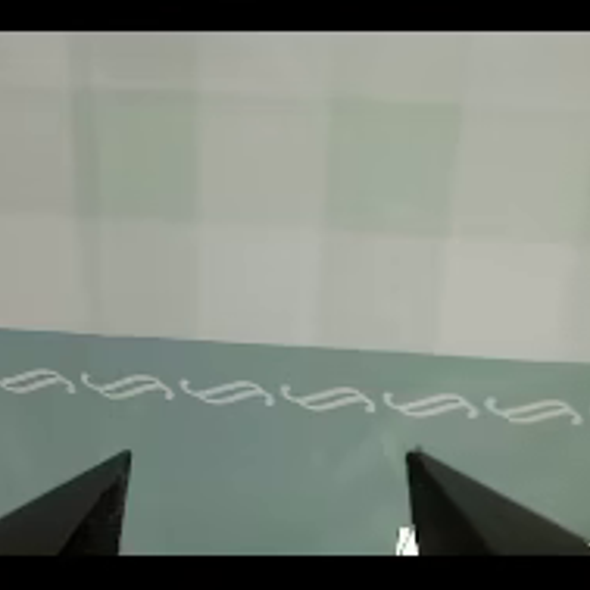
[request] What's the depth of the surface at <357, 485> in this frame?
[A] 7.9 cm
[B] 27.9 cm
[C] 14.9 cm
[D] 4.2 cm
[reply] B
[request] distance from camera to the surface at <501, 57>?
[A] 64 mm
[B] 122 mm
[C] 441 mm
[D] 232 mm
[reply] D
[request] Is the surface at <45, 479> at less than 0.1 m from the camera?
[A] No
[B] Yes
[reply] A
